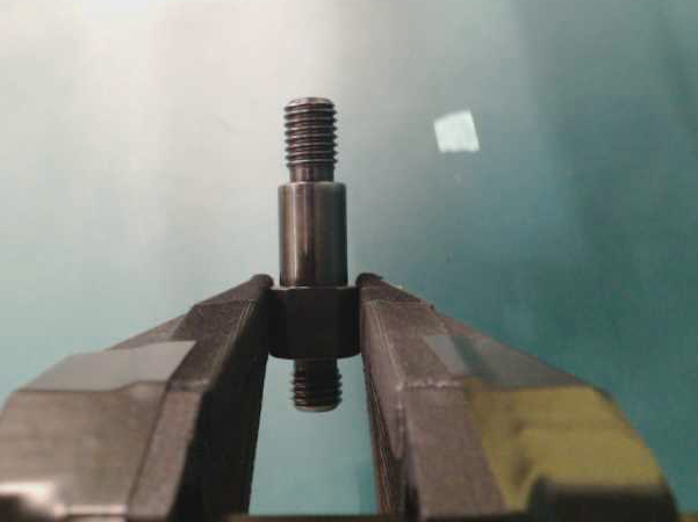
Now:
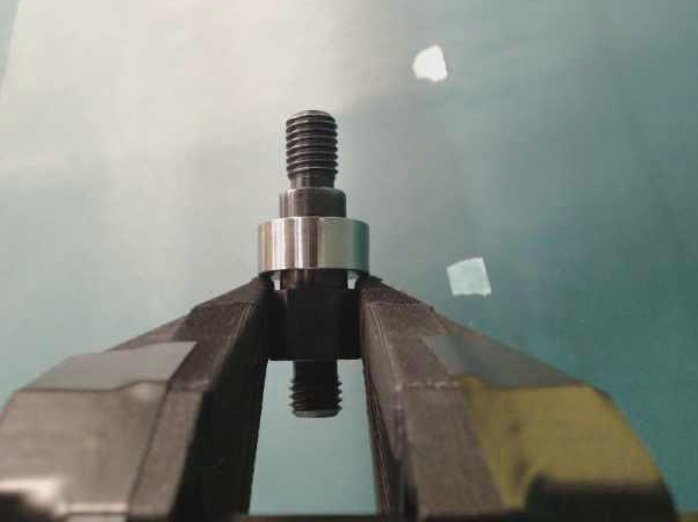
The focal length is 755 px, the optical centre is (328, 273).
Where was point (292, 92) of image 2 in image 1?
out of view
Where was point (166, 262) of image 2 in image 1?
[144, 123]
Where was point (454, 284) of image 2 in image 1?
[441, 141]
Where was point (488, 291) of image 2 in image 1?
[476, 148]
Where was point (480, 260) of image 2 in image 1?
[468, 113]
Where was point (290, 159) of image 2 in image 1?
moved
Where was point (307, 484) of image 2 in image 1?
hidden
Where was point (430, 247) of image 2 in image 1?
[417, 104]
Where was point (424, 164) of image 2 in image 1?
[412, 18]
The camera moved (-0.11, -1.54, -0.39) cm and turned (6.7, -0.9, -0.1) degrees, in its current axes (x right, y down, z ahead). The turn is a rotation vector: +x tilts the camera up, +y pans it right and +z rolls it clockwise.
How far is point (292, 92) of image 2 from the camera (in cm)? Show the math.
Same point in image 1: out of view, so can't triangulate
Depth ≈ 26.6 cm
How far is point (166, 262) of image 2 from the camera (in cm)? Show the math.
Same point in image 1: (144, 123)
Lens distortion: small
With the camera's turn undone = (144, 123) rotated by (-6.7, 0.9, 0.1) degrees = (160, 213)
Parallax in y = 213 − 262 = -49 px
Pixels from centre = 213 − 273 = -60 px
Depth = (focal length × move down − pixels from centre × move ahead) / parallax = (755 × (-1.54) − (-60) × (-0.39)) / (-49) = (-1162.7 − 23.4) / (-49) = -1186.1 / (-49) = 24.2 cm
